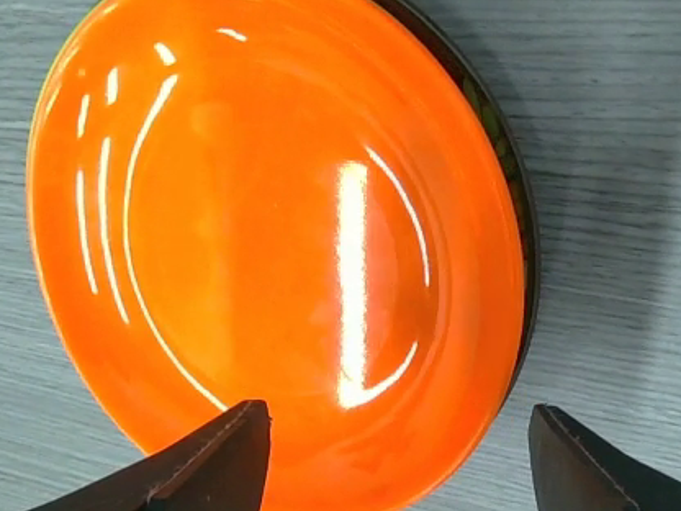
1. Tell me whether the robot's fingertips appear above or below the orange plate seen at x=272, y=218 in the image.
Below
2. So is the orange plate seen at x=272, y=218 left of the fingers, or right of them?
Left
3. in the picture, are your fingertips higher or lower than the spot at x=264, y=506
Higher
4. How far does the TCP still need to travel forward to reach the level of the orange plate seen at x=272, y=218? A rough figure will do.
6 cm
